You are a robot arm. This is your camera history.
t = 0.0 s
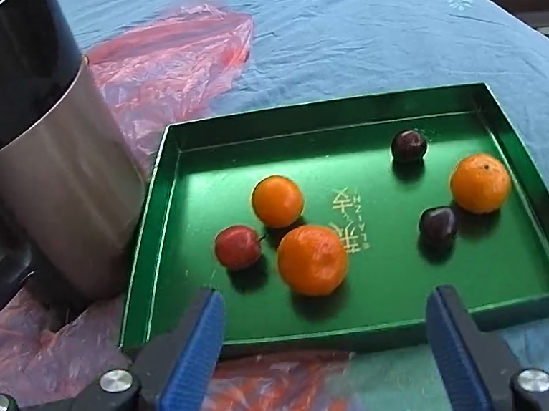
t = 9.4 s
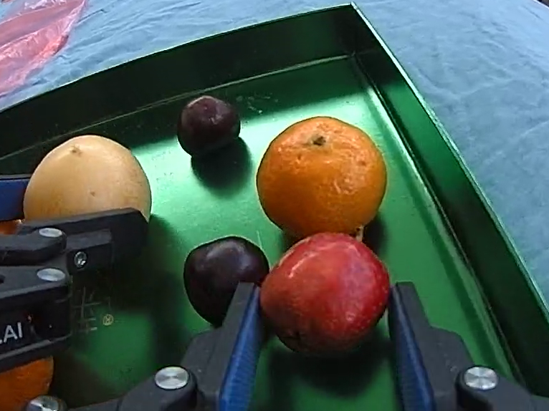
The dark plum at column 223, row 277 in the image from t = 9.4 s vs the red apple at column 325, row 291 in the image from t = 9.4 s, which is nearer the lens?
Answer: It's the red apple.
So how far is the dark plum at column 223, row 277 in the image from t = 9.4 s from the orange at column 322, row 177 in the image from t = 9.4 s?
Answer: Around 4.3 centimetres, point to point.
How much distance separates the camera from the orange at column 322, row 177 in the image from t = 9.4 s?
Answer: Roughly 13.8 centimetres from the viewpoint.
